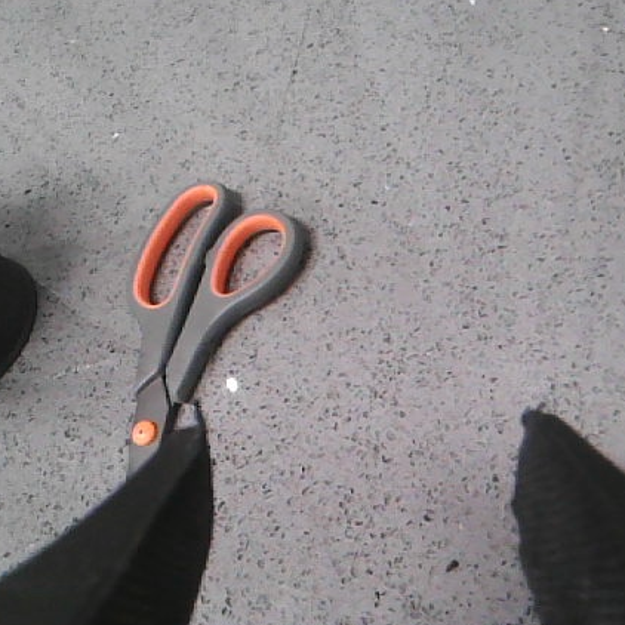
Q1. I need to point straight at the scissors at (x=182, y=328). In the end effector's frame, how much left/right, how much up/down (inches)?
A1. 3.1 inches left / 2.3 inches down

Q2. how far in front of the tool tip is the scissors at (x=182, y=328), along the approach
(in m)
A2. 0.187 metres

